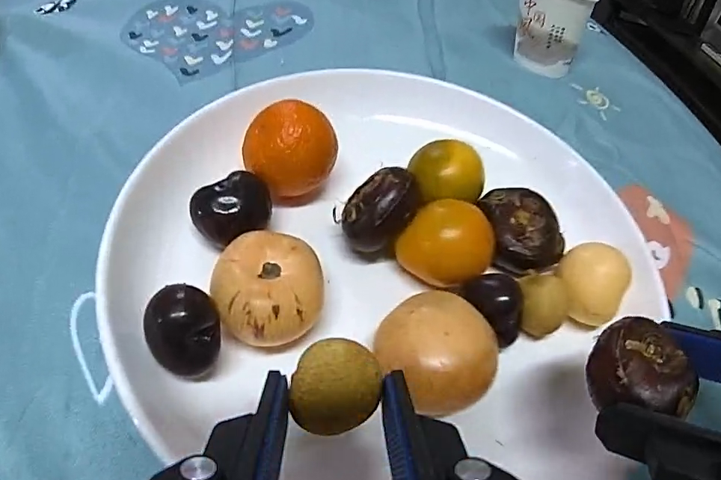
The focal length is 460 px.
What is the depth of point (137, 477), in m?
0.147
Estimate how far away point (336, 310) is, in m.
0.194
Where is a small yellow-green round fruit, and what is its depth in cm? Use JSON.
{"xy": [335, 395], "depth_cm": 11.3}
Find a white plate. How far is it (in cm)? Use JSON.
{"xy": [184, 151], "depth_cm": 20.6}
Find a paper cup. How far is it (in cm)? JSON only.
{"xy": [550, 25], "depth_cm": 30.9}
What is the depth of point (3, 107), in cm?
26.3
